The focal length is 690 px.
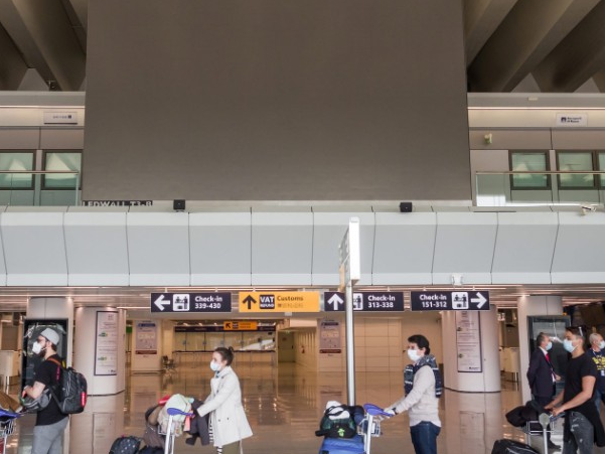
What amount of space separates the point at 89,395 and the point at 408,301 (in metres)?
10.2

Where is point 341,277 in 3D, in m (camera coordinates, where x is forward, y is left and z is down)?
(7.60, -0.44, 0.56)

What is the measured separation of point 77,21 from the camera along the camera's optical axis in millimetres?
19408

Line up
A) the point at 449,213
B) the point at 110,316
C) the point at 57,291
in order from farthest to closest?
the point at 110,316 → the point at 57,291 → the point at 449,213

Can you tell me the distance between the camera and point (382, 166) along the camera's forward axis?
50.1ft

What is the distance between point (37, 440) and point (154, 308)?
9105mm

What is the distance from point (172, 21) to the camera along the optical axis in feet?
51.5

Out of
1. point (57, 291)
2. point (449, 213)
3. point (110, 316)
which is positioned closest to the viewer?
point (449, 213)

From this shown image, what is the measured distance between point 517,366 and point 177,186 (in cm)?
1521

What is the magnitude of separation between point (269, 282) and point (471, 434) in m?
6.09

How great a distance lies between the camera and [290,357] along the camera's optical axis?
47.8 metres

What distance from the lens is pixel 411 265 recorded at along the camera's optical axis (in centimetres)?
1583

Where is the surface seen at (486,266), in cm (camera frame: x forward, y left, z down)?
(1571, -427, 91)

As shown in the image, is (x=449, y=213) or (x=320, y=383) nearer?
(x=449, y=213)

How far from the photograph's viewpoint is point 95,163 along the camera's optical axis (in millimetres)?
15316

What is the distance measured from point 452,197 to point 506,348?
1461cm

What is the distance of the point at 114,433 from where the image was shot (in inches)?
508

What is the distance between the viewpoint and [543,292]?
18373mm

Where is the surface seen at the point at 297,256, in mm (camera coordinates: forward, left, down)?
(15776, 102, 670)

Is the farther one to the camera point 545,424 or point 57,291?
point 57,291

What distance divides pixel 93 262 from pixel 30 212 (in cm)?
168

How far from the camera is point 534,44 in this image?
17.3m
